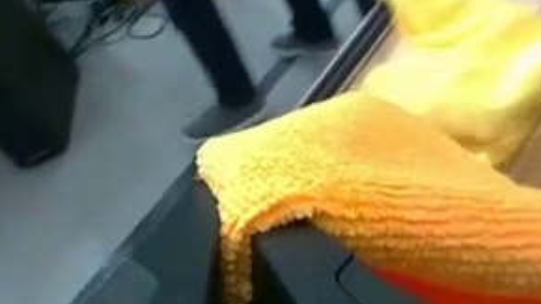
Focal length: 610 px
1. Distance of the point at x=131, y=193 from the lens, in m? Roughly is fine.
2.1
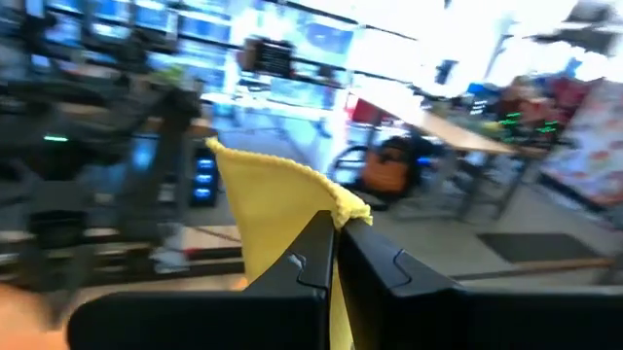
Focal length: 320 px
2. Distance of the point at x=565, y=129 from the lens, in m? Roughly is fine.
3.9
